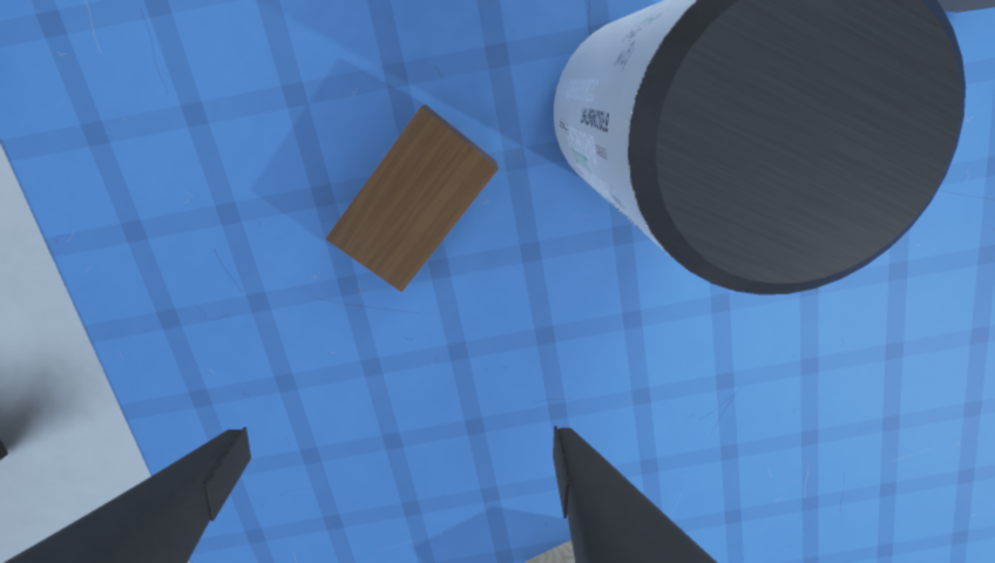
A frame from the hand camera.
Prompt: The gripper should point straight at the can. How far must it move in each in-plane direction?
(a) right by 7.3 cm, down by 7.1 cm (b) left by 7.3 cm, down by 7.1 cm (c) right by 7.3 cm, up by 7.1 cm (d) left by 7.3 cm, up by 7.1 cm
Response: (c)

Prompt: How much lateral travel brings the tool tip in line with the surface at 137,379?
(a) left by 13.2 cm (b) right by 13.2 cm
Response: (a)

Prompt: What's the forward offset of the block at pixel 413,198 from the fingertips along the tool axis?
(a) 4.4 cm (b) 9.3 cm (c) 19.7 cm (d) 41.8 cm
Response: (b)

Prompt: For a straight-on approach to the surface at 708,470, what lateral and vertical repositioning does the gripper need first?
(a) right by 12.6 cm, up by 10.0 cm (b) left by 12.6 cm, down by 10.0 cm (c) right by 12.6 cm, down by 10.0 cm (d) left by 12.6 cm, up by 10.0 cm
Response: (c)

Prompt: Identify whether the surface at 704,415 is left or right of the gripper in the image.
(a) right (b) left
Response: (a)

